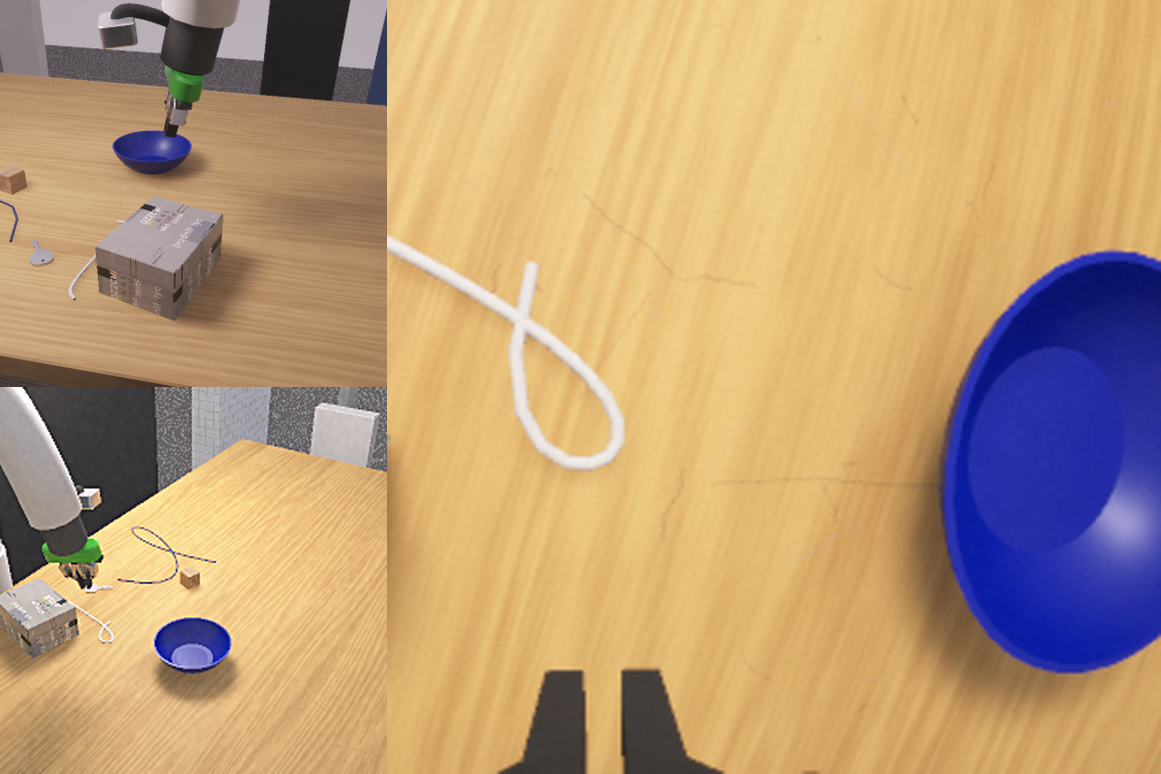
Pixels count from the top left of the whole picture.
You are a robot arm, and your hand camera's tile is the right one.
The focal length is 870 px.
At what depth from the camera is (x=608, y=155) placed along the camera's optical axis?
0.766ft

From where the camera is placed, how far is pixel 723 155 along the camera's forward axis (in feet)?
0.803

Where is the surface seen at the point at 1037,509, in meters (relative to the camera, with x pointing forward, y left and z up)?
(0.288, -0.091, -0.040)

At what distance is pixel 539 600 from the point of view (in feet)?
0.775

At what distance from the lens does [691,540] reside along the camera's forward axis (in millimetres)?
250

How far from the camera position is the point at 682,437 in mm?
247

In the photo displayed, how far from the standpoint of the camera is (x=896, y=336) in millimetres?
268

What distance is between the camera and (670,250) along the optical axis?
9.51 inches

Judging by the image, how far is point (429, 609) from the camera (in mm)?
225

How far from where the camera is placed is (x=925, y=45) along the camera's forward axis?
26.5 cm
